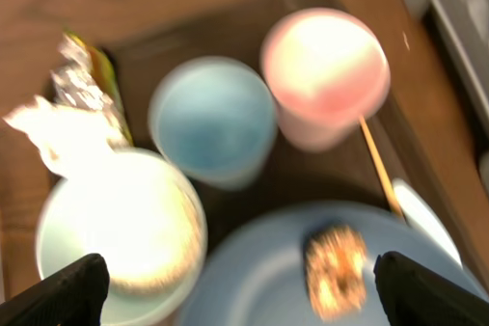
Question: Estimate the sideways and vertical offset of the blue plate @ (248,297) from the gripper's line of sight. Answer in cm.
Answer: right by 0.4, down by 12.2

Question: Give me the in-plane correction for aiming the gripper at the pink cup. Answer in cm.
Answer: right by 6.1, up by 3.1

Question: Determine the axial distance between the fingertips and the pink cup. Answer in cm. Digits only.
Answer: 16.6

Question: How far ahead of the fingertips is the blue plate, measured along the gripper's pointing direction (cm)? Digits only.
Answer: 9.1

